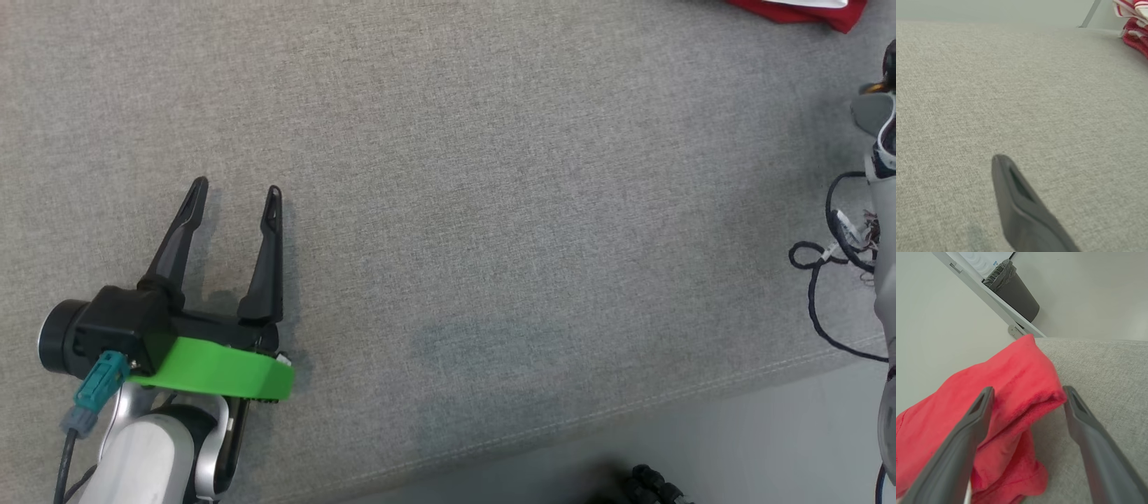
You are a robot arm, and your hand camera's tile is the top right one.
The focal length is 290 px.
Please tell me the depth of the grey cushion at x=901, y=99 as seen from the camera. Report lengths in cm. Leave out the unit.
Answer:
16.6
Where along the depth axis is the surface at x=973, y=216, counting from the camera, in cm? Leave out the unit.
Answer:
12.4
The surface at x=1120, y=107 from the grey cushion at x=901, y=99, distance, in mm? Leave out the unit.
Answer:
173
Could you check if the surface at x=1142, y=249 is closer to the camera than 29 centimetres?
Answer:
yes
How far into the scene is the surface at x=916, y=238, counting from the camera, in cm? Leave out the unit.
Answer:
10.5
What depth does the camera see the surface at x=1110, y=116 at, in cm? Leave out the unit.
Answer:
24.1
